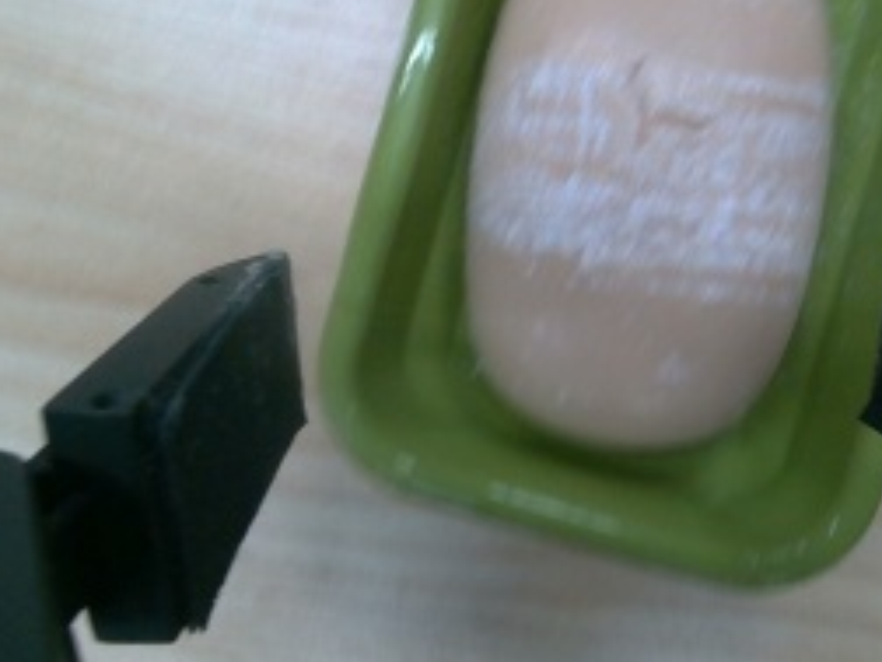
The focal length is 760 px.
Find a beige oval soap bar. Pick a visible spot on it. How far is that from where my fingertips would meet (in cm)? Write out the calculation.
Where the fingertips would meet: at (604, 317), depth ≈ 11.2 cm
Beige oval soap bar: at (645, 180), depth ≈ 11.4 cm
Forward = object depth - fingertip depth = 11.4 - 11.2 = 0.2 cm
Right of the fingertips ≈ 0.6 cm
Down from the fingertips ≈ -2.0 cm
Total distance = √(forward² + right² + down²) = √(0.2² + 0.6² + (-2.0)²) = 2.1 cm
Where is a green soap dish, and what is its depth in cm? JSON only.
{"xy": [743, 509], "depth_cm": 12.9}
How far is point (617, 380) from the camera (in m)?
0.12
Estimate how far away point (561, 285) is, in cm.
11.7
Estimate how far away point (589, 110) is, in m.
0.11
